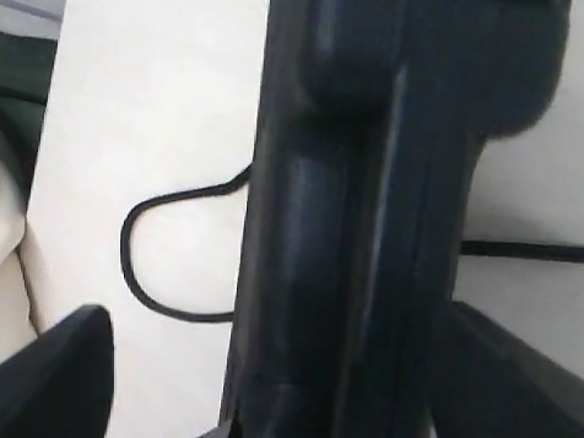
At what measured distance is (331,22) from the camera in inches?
4.43

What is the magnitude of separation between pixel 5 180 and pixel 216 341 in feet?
0.903

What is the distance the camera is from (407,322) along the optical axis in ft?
0.399

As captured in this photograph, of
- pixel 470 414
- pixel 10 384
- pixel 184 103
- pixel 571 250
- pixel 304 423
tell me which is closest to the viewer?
pixel 10 384

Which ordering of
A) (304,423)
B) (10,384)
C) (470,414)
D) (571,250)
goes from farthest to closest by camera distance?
(571,250) → (304,423) → (470,414) → (10,384)

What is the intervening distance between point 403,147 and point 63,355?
7.1 cm

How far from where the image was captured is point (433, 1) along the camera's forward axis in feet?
0.375

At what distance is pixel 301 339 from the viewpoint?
0.131m

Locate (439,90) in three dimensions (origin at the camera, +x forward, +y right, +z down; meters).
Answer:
(0.117, 0.028, -0.024)

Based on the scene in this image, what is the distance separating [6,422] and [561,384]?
0.074 m

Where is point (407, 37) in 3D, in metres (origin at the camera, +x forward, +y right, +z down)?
(0.114, 0.022, -0.034)

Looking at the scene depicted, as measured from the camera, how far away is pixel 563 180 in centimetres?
27.7

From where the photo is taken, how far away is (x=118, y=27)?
0.451 m

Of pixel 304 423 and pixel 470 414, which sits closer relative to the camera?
pixel 470 414

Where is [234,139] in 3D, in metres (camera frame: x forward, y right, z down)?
(0.388, -0.037, -0.052)

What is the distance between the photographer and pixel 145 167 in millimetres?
441

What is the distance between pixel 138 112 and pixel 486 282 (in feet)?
0.904

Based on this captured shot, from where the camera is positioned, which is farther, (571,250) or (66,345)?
(571,250)

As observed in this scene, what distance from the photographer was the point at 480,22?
0.117 m

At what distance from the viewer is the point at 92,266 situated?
19.03 inches

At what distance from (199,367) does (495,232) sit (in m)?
0.222

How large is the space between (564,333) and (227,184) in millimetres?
210

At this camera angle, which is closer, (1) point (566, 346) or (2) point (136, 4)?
(1) point (566, 346)
